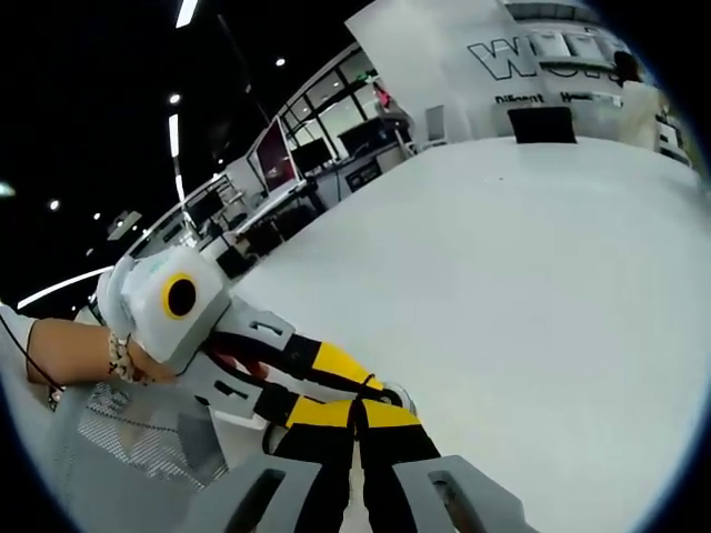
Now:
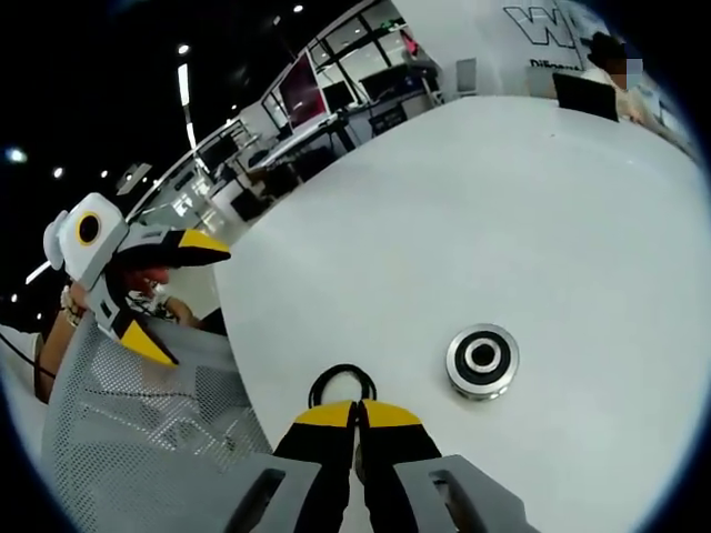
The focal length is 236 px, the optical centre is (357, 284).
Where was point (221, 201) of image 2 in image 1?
[208, 257]
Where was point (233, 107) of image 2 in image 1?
[220, 161]
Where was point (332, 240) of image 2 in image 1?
[290, 310]
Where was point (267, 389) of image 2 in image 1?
[232, 434]
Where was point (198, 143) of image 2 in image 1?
[186, 196]
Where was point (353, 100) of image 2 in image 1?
[331, 157]
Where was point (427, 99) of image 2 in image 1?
[400, 151]
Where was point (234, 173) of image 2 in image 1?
[220, 230]
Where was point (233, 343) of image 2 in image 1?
hidden
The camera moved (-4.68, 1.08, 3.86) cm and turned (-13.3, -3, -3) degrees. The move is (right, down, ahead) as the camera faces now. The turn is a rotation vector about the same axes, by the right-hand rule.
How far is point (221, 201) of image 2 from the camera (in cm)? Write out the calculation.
Match in image 1: (208, 257)
Lens distortion: too large to triangulate
Estimated depth ~ 291.4 cm
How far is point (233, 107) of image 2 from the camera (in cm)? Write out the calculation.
Match in image 1: (220, 161)
Lens distortion: too large to triangulate
Estimated depth ~ 331.2 cm
